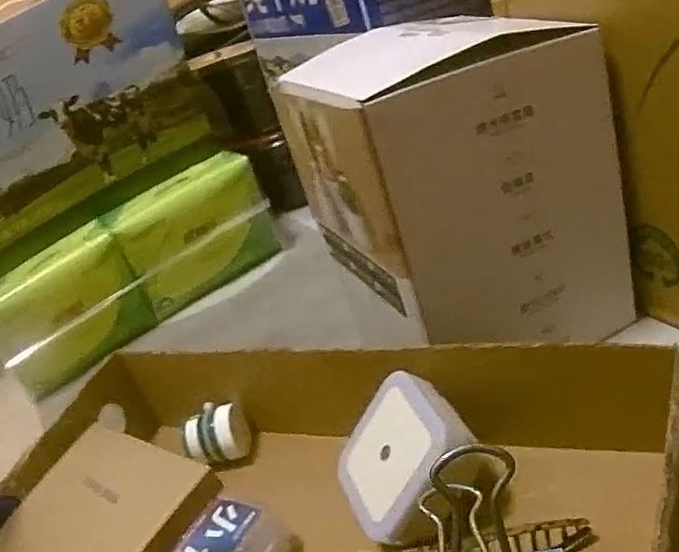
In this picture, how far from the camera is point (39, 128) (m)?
0.562 m
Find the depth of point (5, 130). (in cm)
54.9 cm
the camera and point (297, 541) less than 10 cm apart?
No
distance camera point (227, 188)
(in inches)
23.5 in
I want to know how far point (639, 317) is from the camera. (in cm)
39.9 cm
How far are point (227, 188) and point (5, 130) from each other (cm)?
20.6 cm
